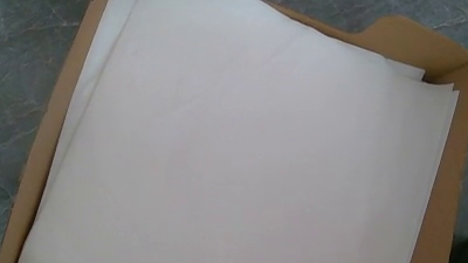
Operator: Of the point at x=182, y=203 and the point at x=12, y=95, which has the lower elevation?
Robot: The point at x=12, y=95
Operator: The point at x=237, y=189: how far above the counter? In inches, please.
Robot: 1.0 inches
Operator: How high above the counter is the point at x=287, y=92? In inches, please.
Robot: 0.9 inches
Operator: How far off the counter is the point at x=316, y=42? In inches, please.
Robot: 0.9 inches
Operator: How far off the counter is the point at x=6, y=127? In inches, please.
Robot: 0.0 inches
